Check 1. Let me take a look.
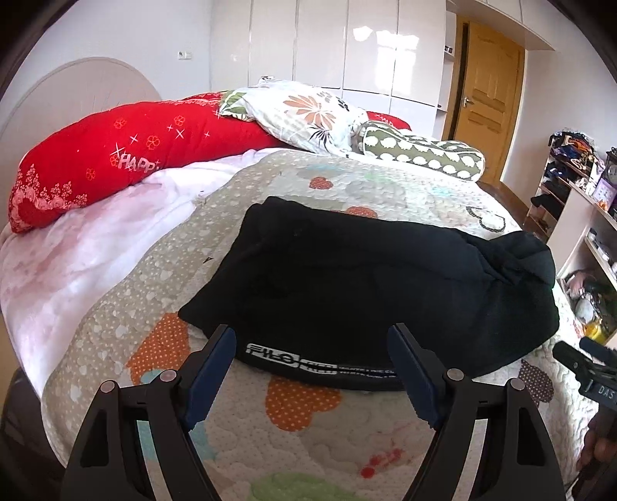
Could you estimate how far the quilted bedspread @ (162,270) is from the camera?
27.6 cm

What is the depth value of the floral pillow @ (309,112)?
61.3 cm

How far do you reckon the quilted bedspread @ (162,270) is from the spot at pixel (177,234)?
8.2 cm

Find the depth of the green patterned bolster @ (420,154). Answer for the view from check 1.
60.7 cm

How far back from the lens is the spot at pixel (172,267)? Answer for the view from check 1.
28.2 cm

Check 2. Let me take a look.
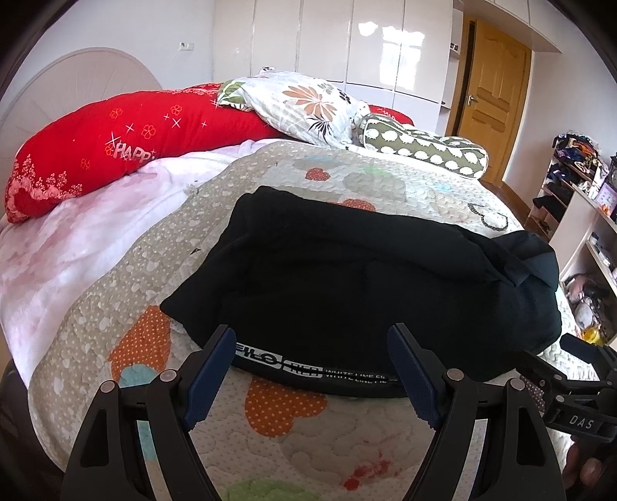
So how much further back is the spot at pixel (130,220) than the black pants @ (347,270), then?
7.1 cm

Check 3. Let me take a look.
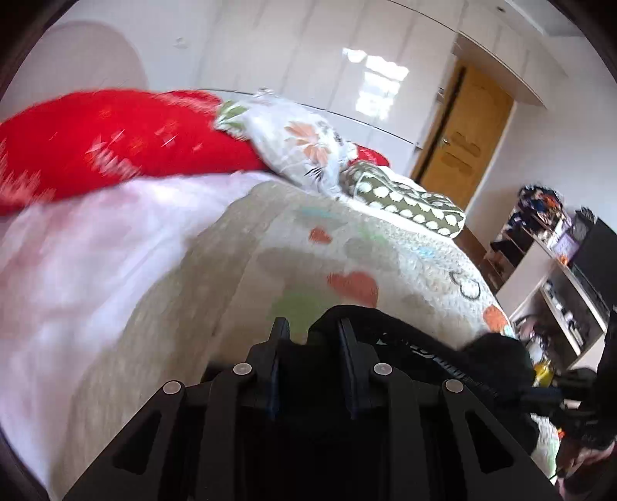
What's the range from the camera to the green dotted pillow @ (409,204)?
66.6 cm

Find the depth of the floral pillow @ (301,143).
58.1 cm

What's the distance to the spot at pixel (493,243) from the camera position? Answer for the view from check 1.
28.0 cm

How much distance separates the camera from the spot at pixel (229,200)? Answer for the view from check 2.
37.8 cm

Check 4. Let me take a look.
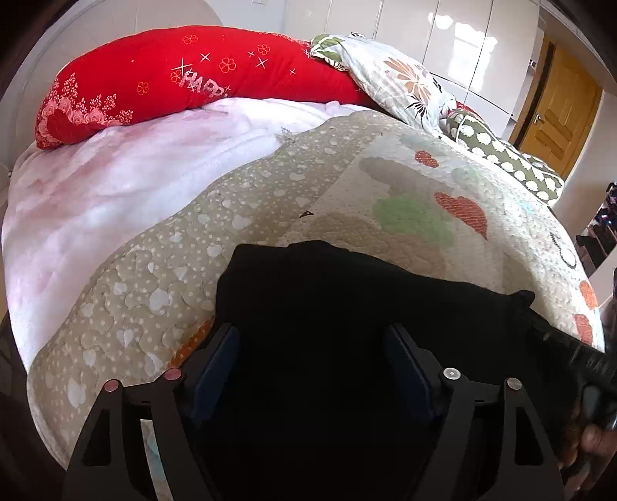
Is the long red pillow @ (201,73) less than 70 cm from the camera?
yes

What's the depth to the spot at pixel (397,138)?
39.2 cm

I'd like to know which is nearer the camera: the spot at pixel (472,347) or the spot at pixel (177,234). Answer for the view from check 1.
the spot at pixel (472,347)

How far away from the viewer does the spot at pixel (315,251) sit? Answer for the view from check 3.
41.8 cm

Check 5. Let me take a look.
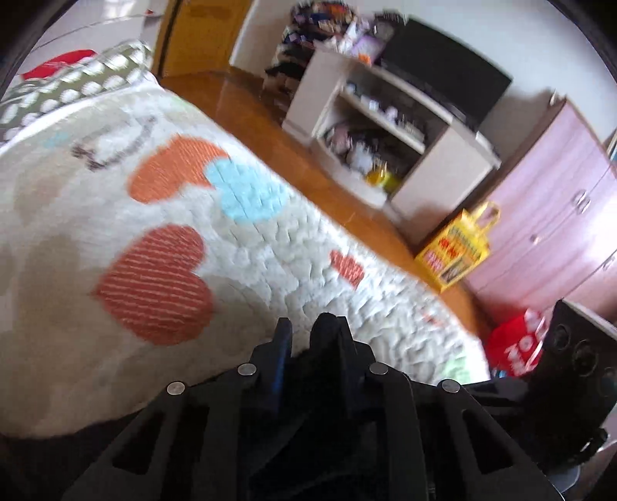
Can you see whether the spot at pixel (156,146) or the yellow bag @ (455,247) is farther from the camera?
the yellow bag @ (455,247)

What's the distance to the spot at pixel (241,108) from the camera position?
138.6 cm

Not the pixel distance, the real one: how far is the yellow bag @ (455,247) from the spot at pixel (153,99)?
134.8 cm

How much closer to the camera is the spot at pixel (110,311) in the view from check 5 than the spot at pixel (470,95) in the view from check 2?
148.0 cm

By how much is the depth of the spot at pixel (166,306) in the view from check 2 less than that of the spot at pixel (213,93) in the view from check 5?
117.3 cm

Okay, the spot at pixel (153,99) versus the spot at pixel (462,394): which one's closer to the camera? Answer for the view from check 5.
the spot at pixel (462,394)

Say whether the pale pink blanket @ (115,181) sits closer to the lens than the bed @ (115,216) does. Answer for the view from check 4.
no

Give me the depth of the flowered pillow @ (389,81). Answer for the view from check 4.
43.7 cm

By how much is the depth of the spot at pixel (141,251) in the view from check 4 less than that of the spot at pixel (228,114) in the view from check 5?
109.5 cm

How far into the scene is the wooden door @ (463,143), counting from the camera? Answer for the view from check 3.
206.9 cm

